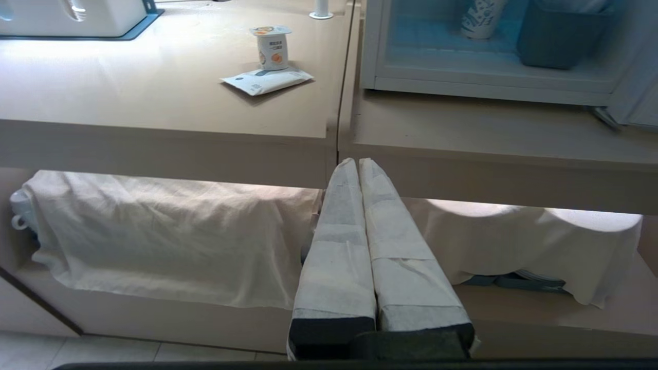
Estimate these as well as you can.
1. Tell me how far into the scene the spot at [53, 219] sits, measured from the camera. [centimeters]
About 81.5 cm.
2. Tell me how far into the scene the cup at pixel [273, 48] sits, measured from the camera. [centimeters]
About 54.7 cm.
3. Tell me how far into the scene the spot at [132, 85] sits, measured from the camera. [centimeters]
About 54.3 cm.
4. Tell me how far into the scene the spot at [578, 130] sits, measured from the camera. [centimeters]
About 46.5 cm.
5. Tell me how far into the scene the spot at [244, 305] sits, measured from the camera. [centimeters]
About 80.8 cm.
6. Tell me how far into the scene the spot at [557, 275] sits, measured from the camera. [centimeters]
About 76.6 cm.
